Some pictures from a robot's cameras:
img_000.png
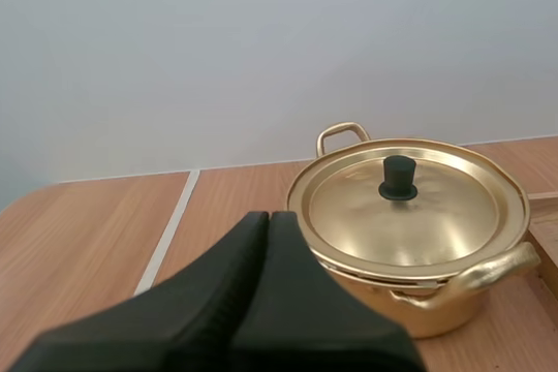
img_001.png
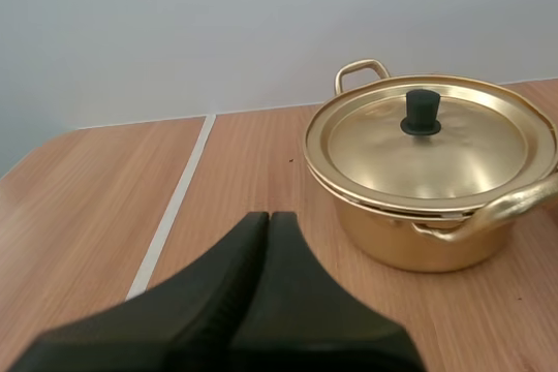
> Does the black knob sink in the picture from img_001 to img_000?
yes
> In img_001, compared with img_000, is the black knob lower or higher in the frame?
higher
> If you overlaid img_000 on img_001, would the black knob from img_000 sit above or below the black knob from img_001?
below
